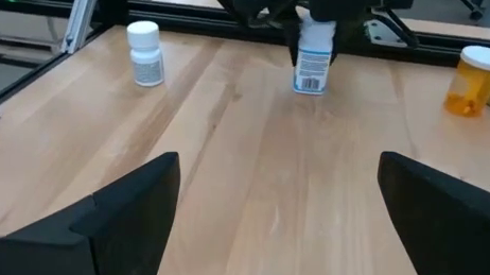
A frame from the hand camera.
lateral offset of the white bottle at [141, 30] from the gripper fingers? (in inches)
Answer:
Approximately 4.8 inches to the left.
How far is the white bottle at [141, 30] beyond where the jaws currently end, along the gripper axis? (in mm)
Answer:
Around 274 millimetres to go.
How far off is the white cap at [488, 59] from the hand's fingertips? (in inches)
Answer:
Close to 13.2 inches.
